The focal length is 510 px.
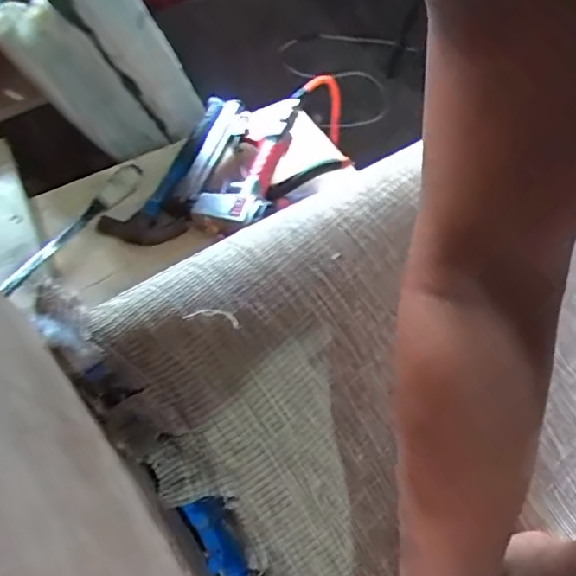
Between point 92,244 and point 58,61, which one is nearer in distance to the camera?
point 58,61

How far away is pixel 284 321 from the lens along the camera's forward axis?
37.1 cm

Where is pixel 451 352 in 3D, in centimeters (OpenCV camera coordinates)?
(9.1, 3.6, 28.6)

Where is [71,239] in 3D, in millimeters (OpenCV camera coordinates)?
(-269, -61, 638)

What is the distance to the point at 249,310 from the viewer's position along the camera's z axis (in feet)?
1.189

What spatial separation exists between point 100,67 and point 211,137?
15.9 centimetres

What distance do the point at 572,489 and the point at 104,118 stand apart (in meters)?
0.661

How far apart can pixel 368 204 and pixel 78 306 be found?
230 millimetres

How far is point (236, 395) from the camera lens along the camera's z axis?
35.7cm

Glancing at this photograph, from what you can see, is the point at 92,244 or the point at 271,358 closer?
the point at 271,358

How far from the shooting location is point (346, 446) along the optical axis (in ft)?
1.219

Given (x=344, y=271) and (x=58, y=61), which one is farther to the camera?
(x=58, y=61)

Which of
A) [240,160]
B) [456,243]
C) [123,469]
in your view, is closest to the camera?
[456,243]

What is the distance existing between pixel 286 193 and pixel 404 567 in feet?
1.535

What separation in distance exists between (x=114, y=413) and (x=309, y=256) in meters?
0.176

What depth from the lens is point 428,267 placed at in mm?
281

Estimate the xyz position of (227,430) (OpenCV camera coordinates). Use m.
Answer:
(-0.042, 0.099, 0.358)

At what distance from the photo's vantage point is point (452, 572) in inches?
11.33

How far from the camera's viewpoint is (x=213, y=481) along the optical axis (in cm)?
36.5

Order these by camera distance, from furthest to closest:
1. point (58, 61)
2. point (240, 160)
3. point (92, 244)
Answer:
point (240, 160)
point (92, 244)
point (58, 61)

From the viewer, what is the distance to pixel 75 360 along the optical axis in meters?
0.333

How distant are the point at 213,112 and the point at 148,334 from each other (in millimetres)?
494

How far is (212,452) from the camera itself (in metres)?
0.359
